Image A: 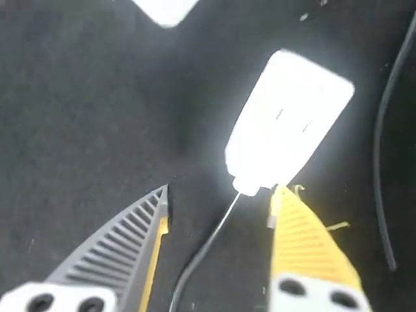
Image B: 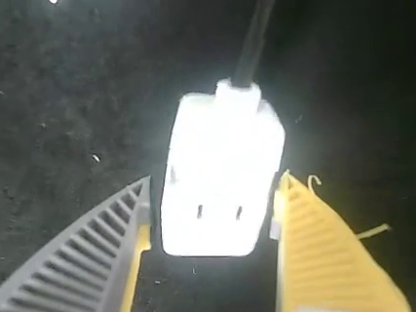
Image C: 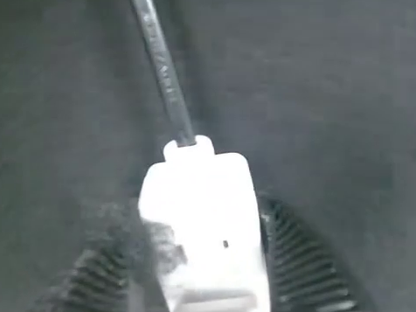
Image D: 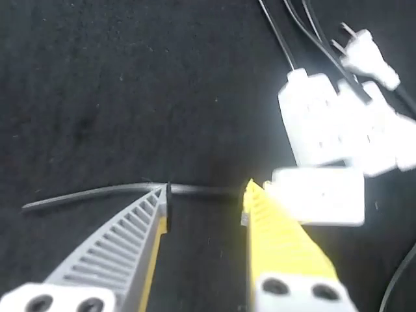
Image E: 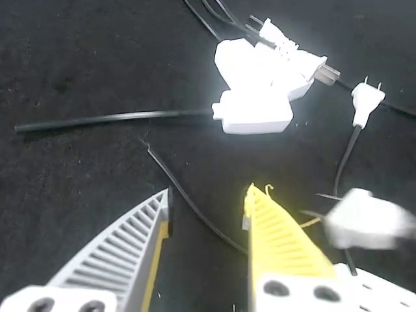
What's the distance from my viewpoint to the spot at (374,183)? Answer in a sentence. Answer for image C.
The scene depth at the spot at (374,183) is 13.7 cm.
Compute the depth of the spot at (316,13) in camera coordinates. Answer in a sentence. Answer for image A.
The spot at (316,13) lies at roughly 11.5 cm from the camera.
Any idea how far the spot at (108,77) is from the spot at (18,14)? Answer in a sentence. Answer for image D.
The spot at (18,14) lies at a distance from the spot at (108,77) of about 6.3 cm.
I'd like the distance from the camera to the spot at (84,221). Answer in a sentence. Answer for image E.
The estimated depth of the spot at (84,221) from the camera is 17.3 cm.
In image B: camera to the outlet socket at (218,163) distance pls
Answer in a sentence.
The camera is separated from the outlet socket at (218,163) by 11.7 cm.
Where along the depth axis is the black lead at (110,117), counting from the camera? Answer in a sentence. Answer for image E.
The distance from the camera to the black lead at (110,117) is 20.7 cm.
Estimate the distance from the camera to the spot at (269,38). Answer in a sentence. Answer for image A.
The photo places the spot at (269,38) at a depth of 11.8 cm.
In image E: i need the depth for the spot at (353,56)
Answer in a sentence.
The spot at (353,56) lies at roughly 28.5 cm from the camera.
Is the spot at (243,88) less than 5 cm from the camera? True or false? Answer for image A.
False
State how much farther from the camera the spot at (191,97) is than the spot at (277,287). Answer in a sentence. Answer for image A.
Relative to the spot at (277,287), the spot at (191,97) is further back by 5.2 cm.
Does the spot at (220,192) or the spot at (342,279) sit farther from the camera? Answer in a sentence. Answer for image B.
Depth comparison of the spot at (220,192) and the spot at (342,279): the farther is the spot at (220,192).
